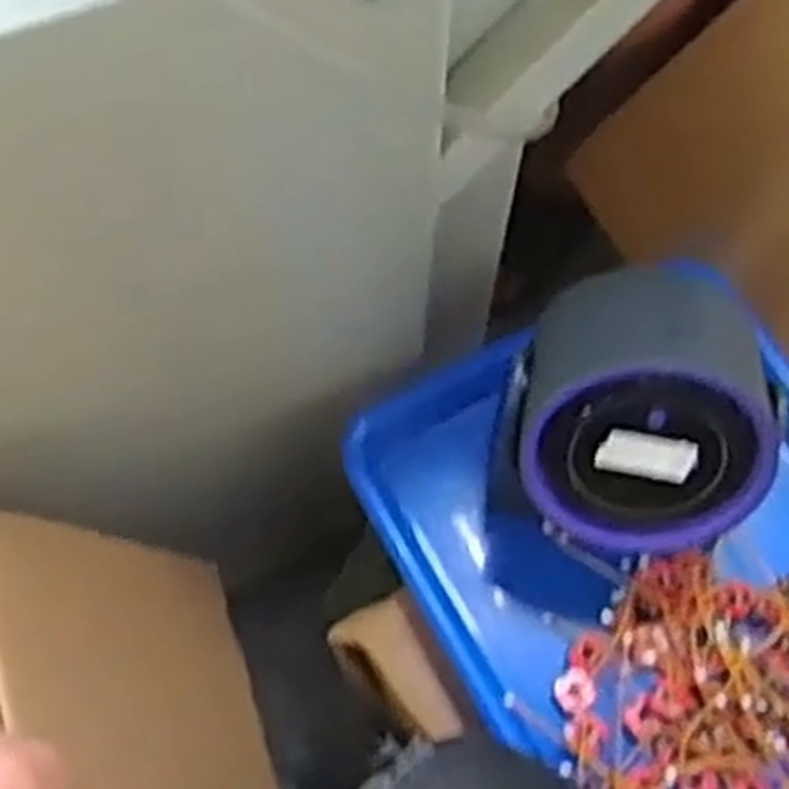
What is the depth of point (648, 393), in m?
0.52
